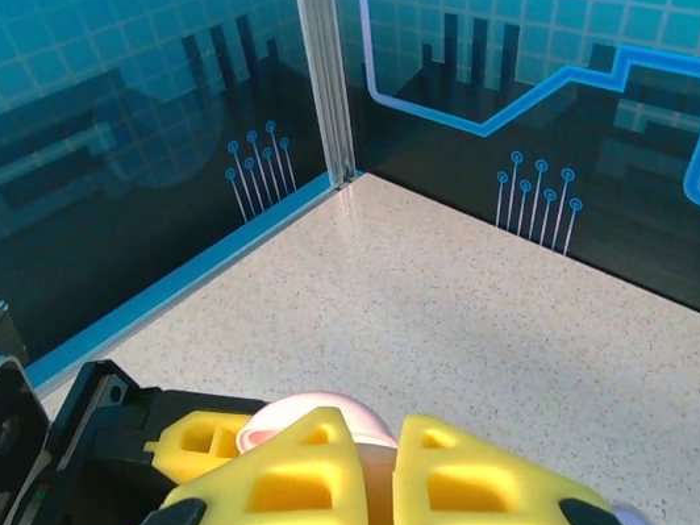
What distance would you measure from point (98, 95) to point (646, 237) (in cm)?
68.6

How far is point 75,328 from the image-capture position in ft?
2.38

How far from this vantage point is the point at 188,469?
0.16 meters

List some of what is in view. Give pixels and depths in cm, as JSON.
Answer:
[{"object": "speckled tabletop", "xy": [476, 287], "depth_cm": 68.9}]

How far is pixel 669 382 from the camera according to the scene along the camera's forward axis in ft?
1.81

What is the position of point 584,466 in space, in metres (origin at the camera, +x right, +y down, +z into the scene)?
(0.231, 0.200, 0.497)

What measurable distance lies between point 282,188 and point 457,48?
0.38 metres

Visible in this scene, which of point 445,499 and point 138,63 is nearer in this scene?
point 445,499

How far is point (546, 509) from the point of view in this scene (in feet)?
0.20

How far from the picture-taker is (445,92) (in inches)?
28.08

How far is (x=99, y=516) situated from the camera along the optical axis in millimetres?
161

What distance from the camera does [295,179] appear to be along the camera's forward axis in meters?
0.91

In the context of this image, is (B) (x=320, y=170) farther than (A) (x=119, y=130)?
Yes

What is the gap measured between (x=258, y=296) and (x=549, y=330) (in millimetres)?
387

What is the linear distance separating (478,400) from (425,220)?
1.073ft

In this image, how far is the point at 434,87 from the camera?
722 millimetres

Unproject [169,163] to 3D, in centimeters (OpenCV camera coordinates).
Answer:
(-25.1, -13.7, 72.2)

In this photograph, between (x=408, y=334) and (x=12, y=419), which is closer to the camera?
(x=12, y=419)
